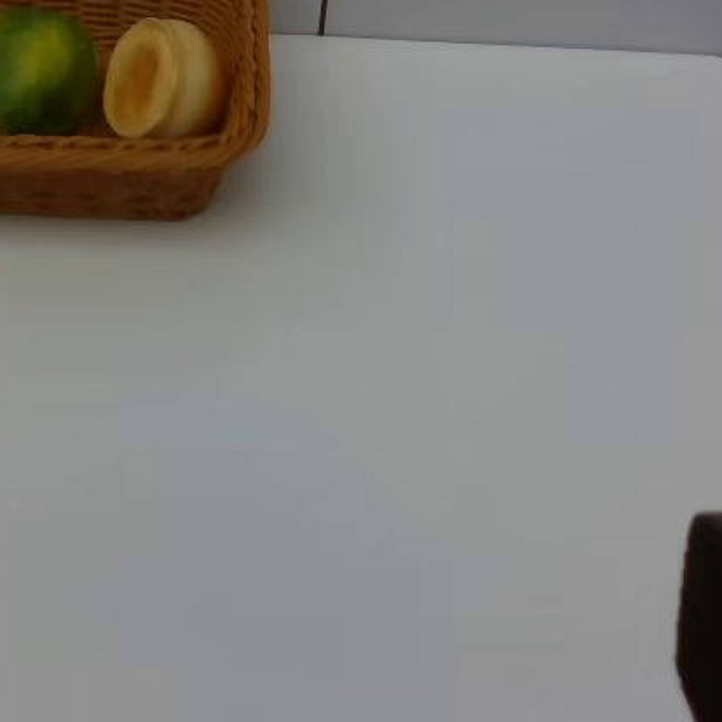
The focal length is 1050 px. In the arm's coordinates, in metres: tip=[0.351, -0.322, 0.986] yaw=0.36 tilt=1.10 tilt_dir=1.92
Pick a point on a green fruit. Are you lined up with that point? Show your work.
Green fruit: pixel (30, 60)
Where the gripper would land if it went straight down: below the image
Error right in the image ≈ -0.099 m
Error up in the image ≈ 0.386 m
Image right, in the arm's axes = (cos(yaw), sin(yaw)) = (cos(0.36), sin(0.36)) = (0.936, 0.352)
Image up, in the arm's axes = (-sin(yaw), cos(yaw)) = (-0.352, 0.936)
Move = error right * image right + error up * image up = -0.099 * (0.936, 0.352) + 0.386 * (-0.352, 0.936) = (-0.229, 0.326) m
New position = tip + move = (0.351, -0.322) + (-0.229, 0.326) = (0.122, 0.004) m
Length of the move = sqrt((-0.229)^2 + 0.326^2) = 0.398 m
Lined up (within 0.02 m)? 0.398 >= 0.02, so no
